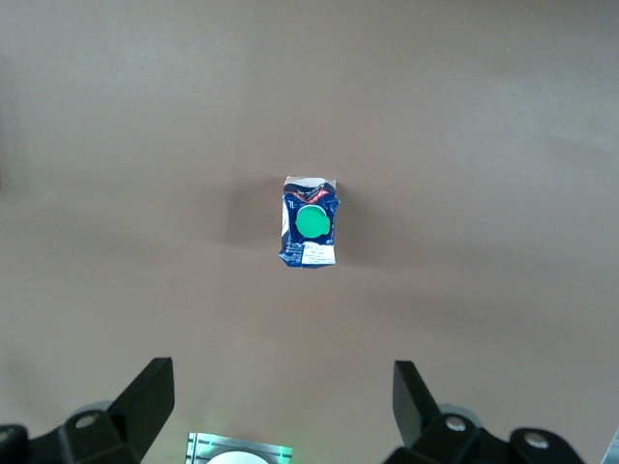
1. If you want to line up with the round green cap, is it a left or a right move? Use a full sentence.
To grasp the round green cap, the jaws have to slide right.
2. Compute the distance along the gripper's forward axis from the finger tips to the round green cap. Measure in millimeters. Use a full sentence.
The along-axis distance from the fingertips to the round green cap works out to 228mm.
